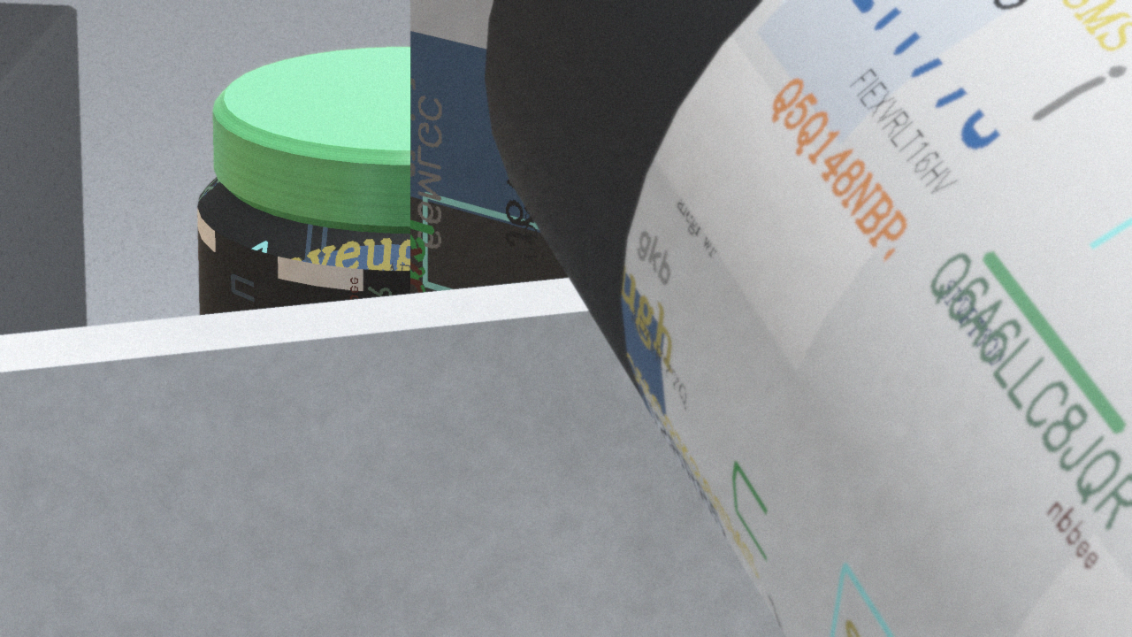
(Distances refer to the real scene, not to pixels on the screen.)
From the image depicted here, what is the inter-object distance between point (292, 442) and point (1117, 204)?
0.588ft

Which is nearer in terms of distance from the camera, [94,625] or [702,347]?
[702,347]

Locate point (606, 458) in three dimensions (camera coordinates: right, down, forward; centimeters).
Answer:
(0.5, 1.9, 45.9)

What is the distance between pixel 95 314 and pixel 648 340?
9.996 feet

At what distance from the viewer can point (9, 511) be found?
43.2cm

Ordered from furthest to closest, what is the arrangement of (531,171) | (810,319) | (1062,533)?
(531,171), (810,319), (1062,533)

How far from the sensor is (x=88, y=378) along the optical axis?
430 millimetres

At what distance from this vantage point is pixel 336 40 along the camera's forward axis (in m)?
4.337

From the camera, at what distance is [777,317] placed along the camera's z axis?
0.308 metres

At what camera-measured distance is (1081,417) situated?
276 mm

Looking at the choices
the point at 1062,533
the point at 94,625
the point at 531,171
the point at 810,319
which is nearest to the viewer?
the point at 1062,533

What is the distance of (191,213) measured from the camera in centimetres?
365.1

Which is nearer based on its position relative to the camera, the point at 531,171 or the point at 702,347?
the point at 702,347

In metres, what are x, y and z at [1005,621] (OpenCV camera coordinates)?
(0.036, 0.025, 0.276)

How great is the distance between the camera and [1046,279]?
0.934 ft

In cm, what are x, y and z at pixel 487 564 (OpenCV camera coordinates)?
(-1.1, 3.3, 45.8)

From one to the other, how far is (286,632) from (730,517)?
5.49 inches

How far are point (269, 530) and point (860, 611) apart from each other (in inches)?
6.43

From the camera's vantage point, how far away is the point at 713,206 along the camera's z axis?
0.319m

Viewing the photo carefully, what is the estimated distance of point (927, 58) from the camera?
30.5 centimetres

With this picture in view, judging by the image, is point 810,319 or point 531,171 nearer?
point 810,319

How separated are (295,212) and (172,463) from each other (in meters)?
0.153

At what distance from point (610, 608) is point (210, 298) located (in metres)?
0.161
